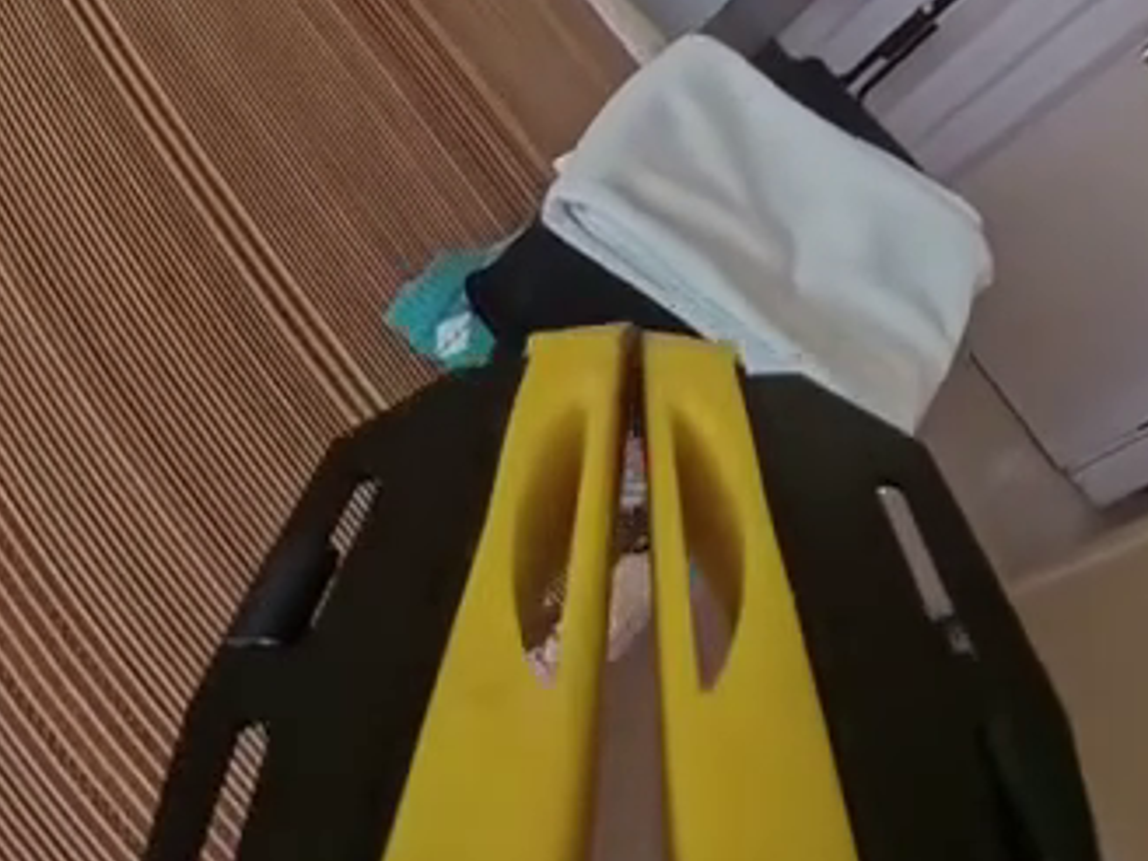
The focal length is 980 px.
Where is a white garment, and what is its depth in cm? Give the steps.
Position in the image: (778, 239)
Edge pixels: (600, 119), (956, 348)
Size in the image = √((956 - 600)² + (348 - 119)²) = 423 px
Actual size ≈ 35.2 cm
Distance from the camera = focal length · actual size / size in the image = 980 · 35.2 / 423 = 81.6 cm
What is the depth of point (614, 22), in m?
1.18
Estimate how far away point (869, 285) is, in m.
0.80
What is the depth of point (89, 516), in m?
0.58
